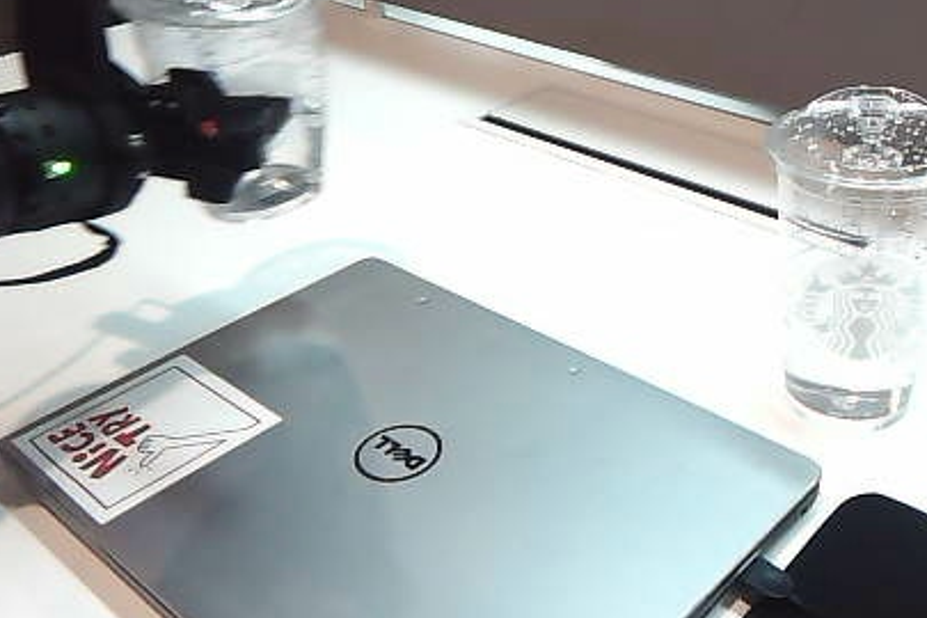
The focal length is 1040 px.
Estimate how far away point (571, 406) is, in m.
0.519
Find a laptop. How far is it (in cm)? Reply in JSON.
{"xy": [378, 481], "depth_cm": 47.6}
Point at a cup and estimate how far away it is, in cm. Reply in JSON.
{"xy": [870, 161], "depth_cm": 45.7}
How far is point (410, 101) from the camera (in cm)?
93.4
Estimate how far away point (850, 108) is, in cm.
49.5
